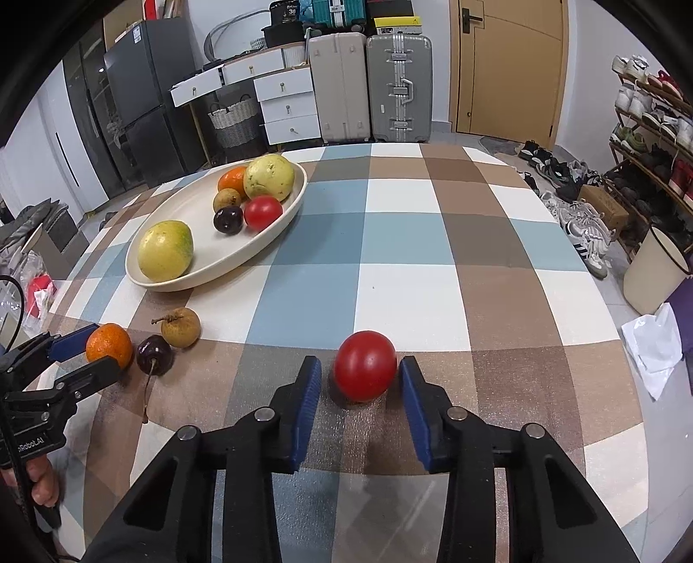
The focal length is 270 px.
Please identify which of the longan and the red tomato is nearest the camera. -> the red tomato
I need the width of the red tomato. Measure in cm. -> approx. 3.1 centimetres
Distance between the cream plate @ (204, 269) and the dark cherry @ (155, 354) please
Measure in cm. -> approx. 7.2 centimetres
